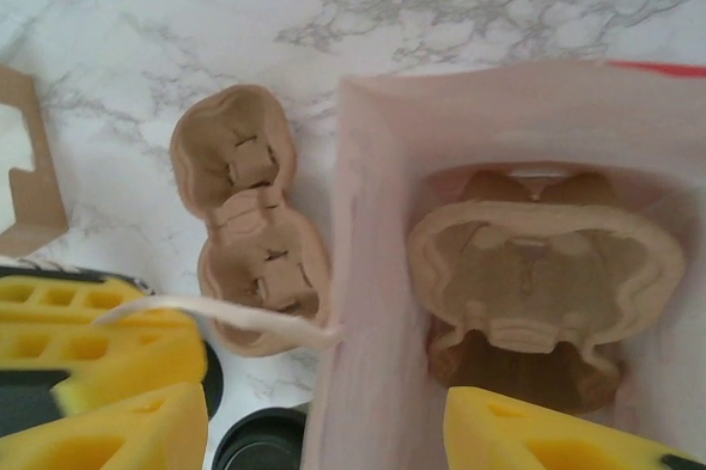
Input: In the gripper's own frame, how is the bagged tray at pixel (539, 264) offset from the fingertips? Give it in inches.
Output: Right 4.2 inches; down 1.8 inches; forward 5.5 inches
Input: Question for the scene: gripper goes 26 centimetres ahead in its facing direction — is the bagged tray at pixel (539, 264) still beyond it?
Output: Nope
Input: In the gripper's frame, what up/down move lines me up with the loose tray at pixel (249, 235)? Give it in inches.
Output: Down 3.4 inches
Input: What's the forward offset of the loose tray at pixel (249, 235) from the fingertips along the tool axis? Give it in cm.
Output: Roughly 26.0 centimetres
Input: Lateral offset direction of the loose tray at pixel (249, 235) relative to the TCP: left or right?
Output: Left
